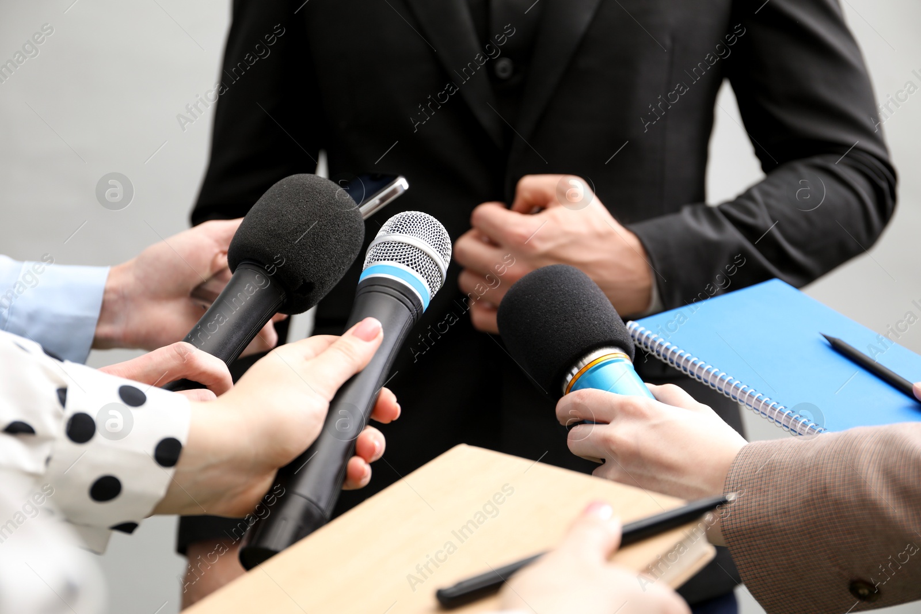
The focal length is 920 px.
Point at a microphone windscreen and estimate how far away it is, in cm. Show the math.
Position in the image: (301, 239)
Opposite edges: (279, 310), (336, 185)
Span in pixels = √((336 - 279)² + (310 - 185)²) = 137 px
Physical span ≈ 8.3 cm
Distance from the camera = focal length · physical span / span in pixels = 920 · 8.3 / 137 = 55.7 cm
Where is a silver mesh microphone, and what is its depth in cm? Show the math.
Position in the image: (411, 252)
Opposite edges: (371, 241), (448, 263)
Span in pixels = √((448 - 371)² + (263 - 241)²) = 80 px
Physical span ≈ 4.9 cm
Distance from the camera = focal length · physical span / span in pixels = 920 · 4.9 / 80 = 56.4 cm
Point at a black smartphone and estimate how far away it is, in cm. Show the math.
Position in the image: (373, 190)
Opposite edges: (340, 189), (408, 189)
Span in pixels = 408 - 340 = 68 px
Physical span ≈ 4.7 cm
Distance from the camera = focal length · physical span / span in pixels = 920 · 4.7 / 68 = 63.6 cm
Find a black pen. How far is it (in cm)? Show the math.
Position in the image: (628, 538)
Opposite edges: (440, 598), (733, 496)
Span in pixels = √((733 - 440)² + (598 - 496)²) = 310 px
Physical span ≈ 12.4 cm
Distance from the camera = focal length · physical span / span in pixels = 920 · 12.4 / 310 = 36.8 cm
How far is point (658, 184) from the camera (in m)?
0.799
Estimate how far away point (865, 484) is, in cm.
43.9
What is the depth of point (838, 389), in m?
0.523
